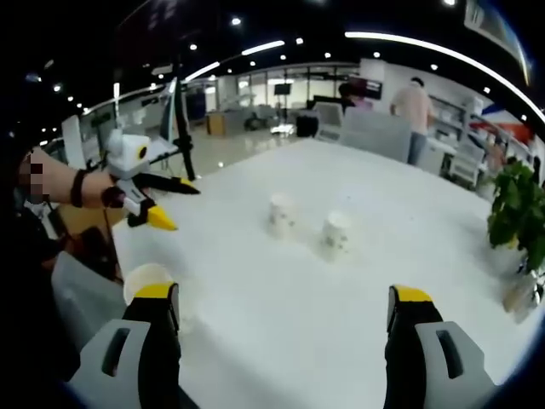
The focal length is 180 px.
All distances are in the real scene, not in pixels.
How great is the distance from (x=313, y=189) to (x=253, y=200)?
0.192 meters

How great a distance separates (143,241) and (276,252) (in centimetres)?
34.3

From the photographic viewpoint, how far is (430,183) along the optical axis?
2.102 ft

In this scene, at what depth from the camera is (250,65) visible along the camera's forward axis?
4383 mm

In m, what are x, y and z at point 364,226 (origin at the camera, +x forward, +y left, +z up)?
(0.410, -0.203, -0.046)

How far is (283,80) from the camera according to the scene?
178.46 inches

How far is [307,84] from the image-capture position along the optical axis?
4.408 m

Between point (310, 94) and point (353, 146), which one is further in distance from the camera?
point (310, 94)

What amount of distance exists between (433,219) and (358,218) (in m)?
0.283

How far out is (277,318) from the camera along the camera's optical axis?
23.5cm

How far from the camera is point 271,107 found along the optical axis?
4.595m

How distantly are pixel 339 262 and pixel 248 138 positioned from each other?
4.607m

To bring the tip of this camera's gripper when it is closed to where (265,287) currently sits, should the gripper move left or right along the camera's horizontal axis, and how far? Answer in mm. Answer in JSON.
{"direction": "left", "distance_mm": 39}

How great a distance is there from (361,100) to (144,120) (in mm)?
5458

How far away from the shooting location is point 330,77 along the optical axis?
13.448ft

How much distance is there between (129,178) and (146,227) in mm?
252

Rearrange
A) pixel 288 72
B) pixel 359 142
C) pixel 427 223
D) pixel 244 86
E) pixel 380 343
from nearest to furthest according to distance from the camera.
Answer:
pixel 380 343 < pixel 427 223 < pixel 359 142 < pixel 288 72 < pixel 244 86

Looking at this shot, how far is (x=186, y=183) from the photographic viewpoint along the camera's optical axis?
31.6cm

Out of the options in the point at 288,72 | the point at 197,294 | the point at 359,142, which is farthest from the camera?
the point at 288,72

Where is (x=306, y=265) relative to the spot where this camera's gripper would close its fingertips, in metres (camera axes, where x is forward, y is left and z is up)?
(0.194, -0.035, -0.052)

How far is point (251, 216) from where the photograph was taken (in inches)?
17.66

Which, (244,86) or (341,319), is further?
(244,86)

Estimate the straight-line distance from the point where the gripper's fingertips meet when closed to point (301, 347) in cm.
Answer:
15.4

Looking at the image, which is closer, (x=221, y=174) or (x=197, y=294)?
(x=197, y=294)

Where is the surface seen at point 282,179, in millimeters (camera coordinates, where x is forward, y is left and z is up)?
(622, -1, 97)

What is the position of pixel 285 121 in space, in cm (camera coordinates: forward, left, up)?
(475.8, -10.6, 245.7)

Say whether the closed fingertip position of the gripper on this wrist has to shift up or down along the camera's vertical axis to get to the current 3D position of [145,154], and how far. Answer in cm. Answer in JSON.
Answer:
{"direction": "up", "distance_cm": 14.4}
